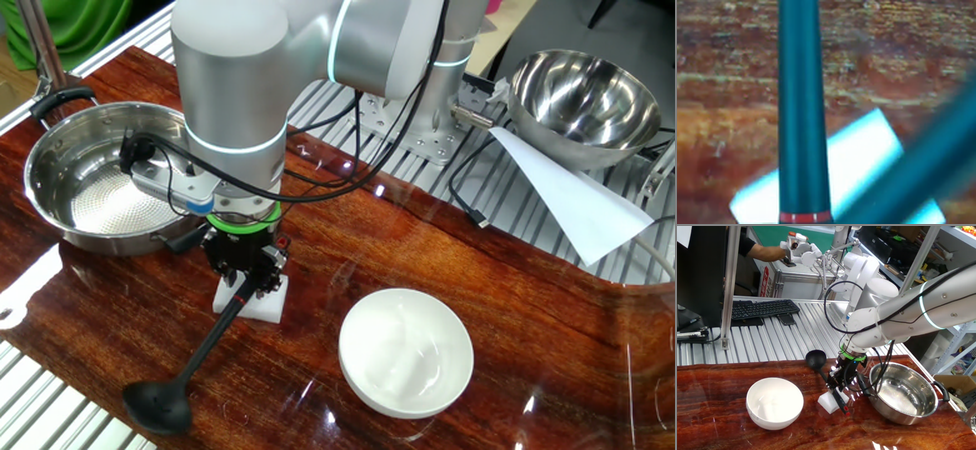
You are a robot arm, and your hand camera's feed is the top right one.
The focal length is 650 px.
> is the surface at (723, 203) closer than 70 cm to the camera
yes
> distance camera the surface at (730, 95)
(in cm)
38.6 cm
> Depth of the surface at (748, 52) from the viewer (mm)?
382 mm
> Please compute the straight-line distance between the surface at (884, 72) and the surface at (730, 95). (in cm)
9.3 cm
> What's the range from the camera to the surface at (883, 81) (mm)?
384 mm
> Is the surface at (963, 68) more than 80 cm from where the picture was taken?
no
